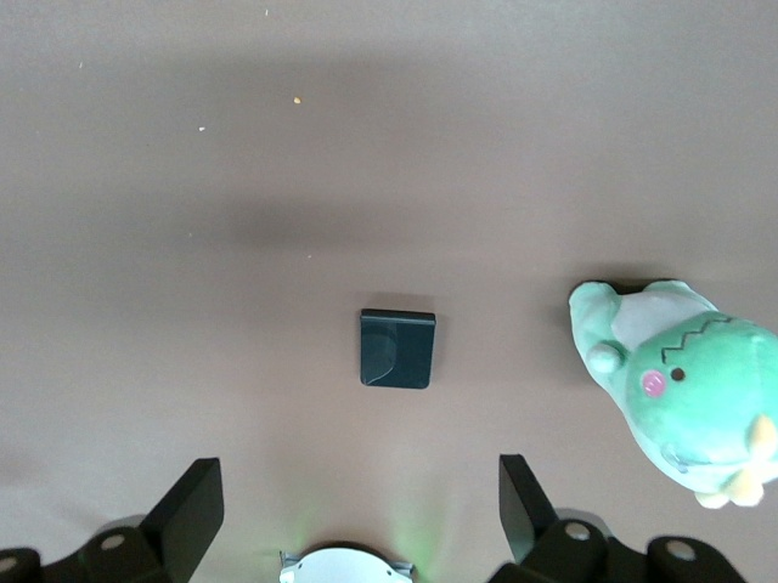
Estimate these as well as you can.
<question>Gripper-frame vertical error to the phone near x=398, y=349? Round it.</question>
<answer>Shift 3 cm down.</answer>
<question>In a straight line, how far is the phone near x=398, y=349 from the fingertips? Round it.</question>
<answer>29 cm in a straight line.</answer>
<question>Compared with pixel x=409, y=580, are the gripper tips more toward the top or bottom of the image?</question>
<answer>The gripper tips are nearer the top of the image than pixel x=409, y=580.</answer>
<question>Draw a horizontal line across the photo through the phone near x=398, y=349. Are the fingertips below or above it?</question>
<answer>In the photo, the fingertips are below the phone near x=398, y=349.</answer>
